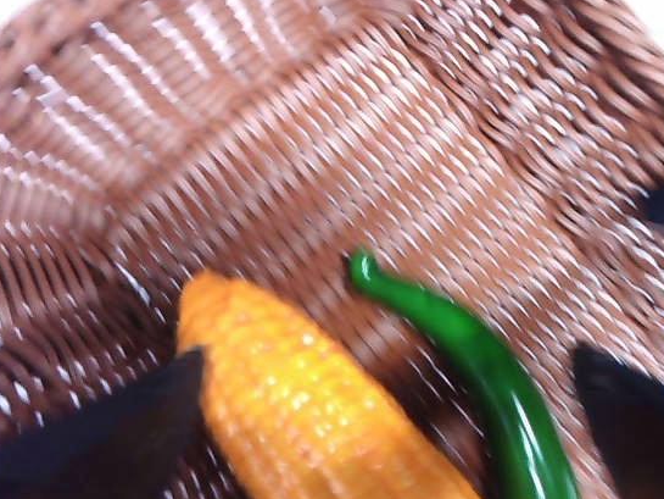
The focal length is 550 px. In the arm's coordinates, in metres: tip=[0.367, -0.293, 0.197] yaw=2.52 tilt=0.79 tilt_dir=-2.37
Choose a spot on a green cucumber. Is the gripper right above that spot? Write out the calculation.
Green cucumber: pixel (497, 376)
Where the gripper would land: (384, 394)
Offset right in the image ≈ 0.043 m
Offset up in the image ≈ 0.012 m
Image right, in the arm's axes = (cos(yaw), sin(yaw)) = (cos(2.52), sin(2.52)) = (-0.813, 0.582)
Image up, in the arm's axes = (-sin(yaw), cos(yaw)) = (-0.582, -0.813)
Move = offset right × image right + offset up × image up = 0.043 × (-0.813, 0.582) + 0.012 × (-0.582, -0.813) = (-0.042, 0.015) m
Target = tip + move = (0.367, -0.293) + (-0.042, 0.015) = (0.325, -0.278) m
Distance to move = √((-0.042)² + 0.015²) = 0.045 m
Lined up (within 0.02 m)? 0.045 ≥ 0.02, so no
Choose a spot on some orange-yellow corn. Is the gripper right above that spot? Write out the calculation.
Orange-yellow corn: pixel (322, 431)
Where the gripper would land: (384, 394)
Offset right in the image ≈ -0.015 m
Offset up in the image ≈ -0.010 m
Image right, in the arm's axes = (cos(yaw), sin(yaw)) = (cos(2.52), sin(2.52)) = (-0.813, 0.582)
Image up, in the arm's axes = (-sin(yaw), cos(yaw)) = (-0.582, -0.813)
Move = offset right × image right + offset up × image up = -0.015 × (-0.813, 0.582) + (-0.010) × (-0.582, -0.813) = (0.018, -0.001) m
Target = tip + move = (0.367, -0.293) + (0.018, -0.001) = (0.385, -0.294) m
Distance to move = √(0.018² + (-0.001)²) = 0.018 m
Lined up (within 0.02 m)? 0.018 < 0.02, so yes
